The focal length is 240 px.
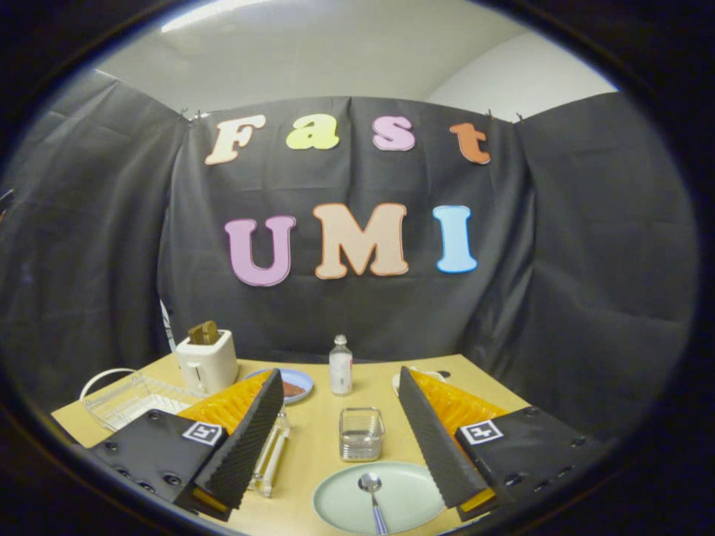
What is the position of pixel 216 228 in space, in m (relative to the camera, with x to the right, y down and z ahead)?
(-0.604, -0.204, 0.914)

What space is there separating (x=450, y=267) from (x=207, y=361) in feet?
2.975

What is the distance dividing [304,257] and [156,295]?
2.558 ft

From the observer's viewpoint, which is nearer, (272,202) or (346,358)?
(346,358)

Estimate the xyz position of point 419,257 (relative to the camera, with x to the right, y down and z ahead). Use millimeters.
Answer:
(243, -50, 933)

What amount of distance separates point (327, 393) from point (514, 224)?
1067 millimetres

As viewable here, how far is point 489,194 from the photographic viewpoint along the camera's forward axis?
0.964 metres

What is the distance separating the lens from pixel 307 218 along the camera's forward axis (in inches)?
36.59

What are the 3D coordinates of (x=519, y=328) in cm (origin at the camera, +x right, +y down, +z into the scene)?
(76.3, 31.4, 92.6)

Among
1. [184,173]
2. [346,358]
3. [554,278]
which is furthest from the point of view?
[184,173]

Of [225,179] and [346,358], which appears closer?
[346,358]

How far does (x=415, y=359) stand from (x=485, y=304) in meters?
0.395

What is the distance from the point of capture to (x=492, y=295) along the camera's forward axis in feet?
3.069

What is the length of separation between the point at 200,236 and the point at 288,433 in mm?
943

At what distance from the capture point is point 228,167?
933mm

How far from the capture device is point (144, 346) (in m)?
0.733

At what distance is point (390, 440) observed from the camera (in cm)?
38.2

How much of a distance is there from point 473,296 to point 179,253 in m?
1.291

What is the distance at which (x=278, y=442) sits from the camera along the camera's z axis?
33.4cm

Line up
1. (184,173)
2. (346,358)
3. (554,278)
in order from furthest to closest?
(184,173), (554,278), (346,358)

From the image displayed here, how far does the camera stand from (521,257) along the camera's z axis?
36.20 inches

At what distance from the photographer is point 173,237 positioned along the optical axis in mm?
888
